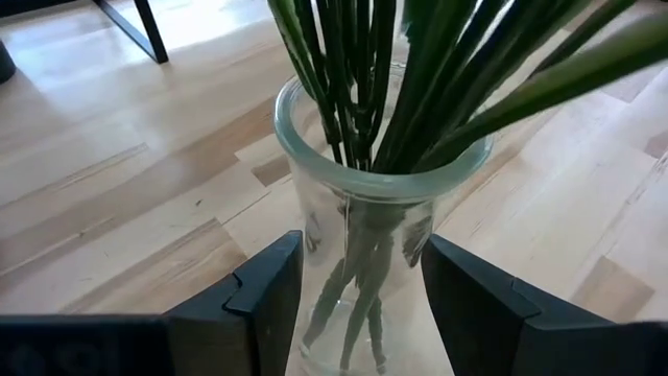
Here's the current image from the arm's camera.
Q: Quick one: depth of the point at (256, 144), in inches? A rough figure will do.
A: roughly 10 inches
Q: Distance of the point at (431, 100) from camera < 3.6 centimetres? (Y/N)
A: N
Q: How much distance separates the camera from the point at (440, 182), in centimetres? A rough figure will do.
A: roughly 8 centimetres
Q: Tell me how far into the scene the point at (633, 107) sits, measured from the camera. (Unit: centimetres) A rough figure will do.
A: roughly 31 centimetres
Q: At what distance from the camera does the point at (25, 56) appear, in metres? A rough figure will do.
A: roughly 0.33 metres
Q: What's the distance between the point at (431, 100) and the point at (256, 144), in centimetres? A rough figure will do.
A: roughly 21 centimetres
